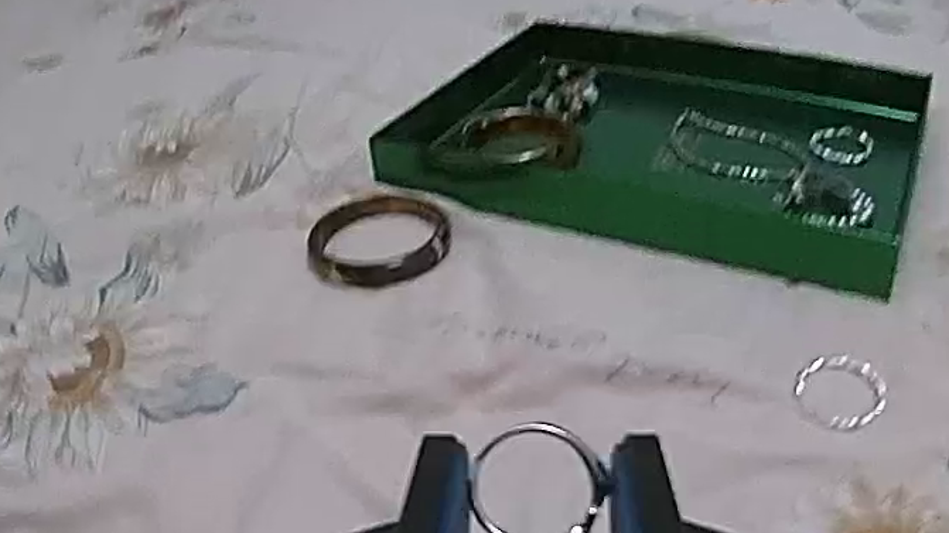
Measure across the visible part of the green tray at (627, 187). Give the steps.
Real size ≈ 30.7 cm
Edges: (436, 90), (913, 189)
Size in the image = √((913 − 436)² + (189 − 90)²) = 487 px
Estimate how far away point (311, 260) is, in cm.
44.2
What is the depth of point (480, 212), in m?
0.472
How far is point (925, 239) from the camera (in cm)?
42.2
